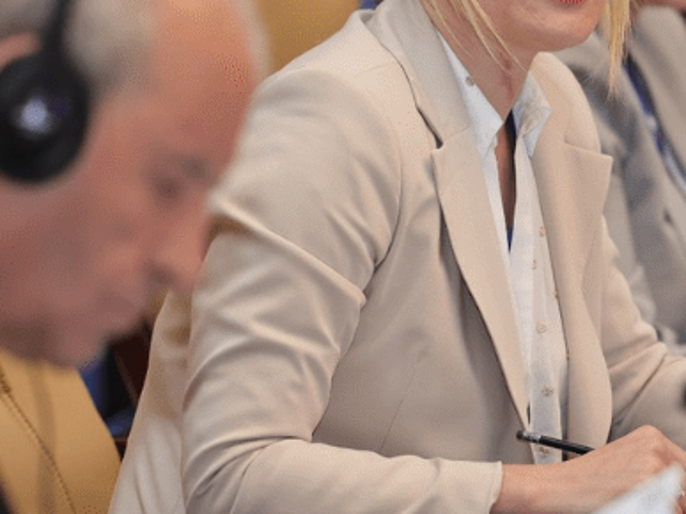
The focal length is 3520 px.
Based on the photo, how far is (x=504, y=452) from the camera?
347 centimetres

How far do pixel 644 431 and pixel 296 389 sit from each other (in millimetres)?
315

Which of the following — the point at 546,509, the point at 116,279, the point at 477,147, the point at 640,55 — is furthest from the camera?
the point at 640,55

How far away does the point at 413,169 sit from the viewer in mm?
3352

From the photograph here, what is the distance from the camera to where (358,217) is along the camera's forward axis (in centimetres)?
323

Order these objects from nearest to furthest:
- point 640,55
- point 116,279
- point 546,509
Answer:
point 116,279 < point 546,509 < point 640,55

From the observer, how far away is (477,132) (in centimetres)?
362

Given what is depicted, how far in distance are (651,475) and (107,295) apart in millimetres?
1172

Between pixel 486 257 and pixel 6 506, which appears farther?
pixel 486 257

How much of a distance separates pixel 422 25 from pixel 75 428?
24.0 inches

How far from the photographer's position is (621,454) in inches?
120

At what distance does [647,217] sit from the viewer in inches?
183

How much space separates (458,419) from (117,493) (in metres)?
0.40

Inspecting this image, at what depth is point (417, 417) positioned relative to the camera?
10.9ft

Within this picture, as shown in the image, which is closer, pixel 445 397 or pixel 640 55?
pixel 445 397

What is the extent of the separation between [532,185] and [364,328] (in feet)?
1.44

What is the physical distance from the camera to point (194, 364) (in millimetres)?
3128

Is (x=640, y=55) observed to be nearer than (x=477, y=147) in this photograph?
No

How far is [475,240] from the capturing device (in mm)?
3412

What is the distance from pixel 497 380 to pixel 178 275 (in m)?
1.49

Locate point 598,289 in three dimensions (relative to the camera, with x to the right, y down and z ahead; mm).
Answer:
(276, 35, 3804)

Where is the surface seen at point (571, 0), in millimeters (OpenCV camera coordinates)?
(234, -262, 3600)

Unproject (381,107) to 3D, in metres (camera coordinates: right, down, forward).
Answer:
(0.04, -0.14, 3.35)
